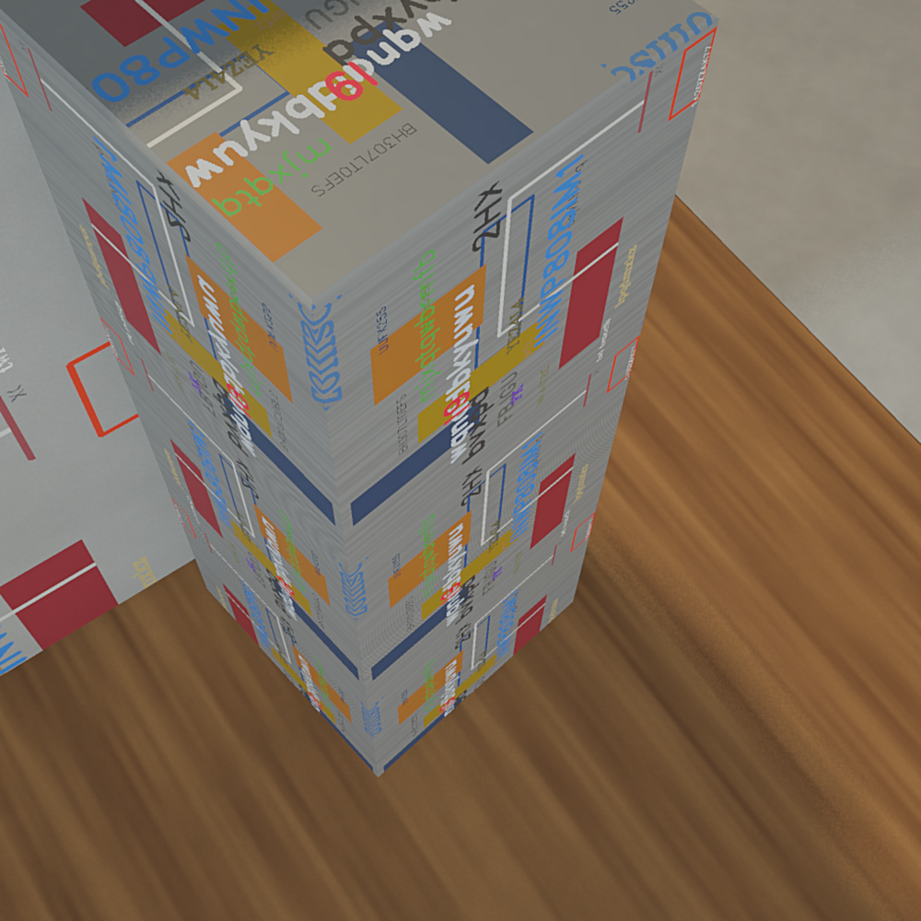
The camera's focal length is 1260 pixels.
Question: From where this photo was taken, how far away is the box at (370,299)?
Answer: 15.5 centimetres or so.

Question: What's the camera depth reading for the spot at (331,352)?
Answer: The spot at (331,352) sits about 15.7 centimetres away.

Question: What depth would a depth sensor at the camera report for the spot at (545,739)?
Answer: Estimated at 33.3 centimetres.

Question: Estimate, in the real 3D scene, the distance from the spot at (522,182) to the box at (370,299).
Answer: roughly 2.6 centimetres

Question: Of the spot at (629,52) and the spot at (53,541), which is a longer way from the camera?
Answer: The spot at (53,541), it's more distant.

